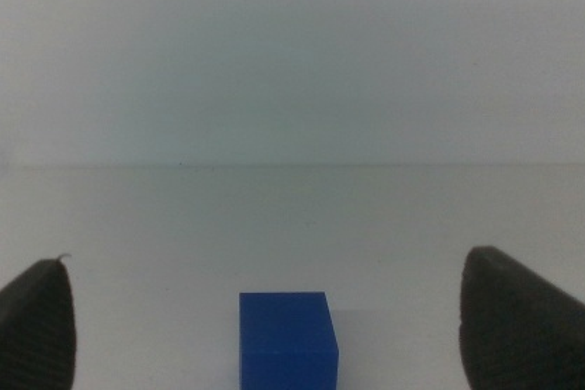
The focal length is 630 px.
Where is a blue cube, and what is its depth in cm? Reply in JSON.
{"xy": [287, 338], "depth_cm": 33.4}
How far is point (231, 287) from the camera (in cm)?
46.0
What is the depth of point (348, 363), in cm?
39.0
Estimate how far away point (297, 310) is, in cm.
35.5
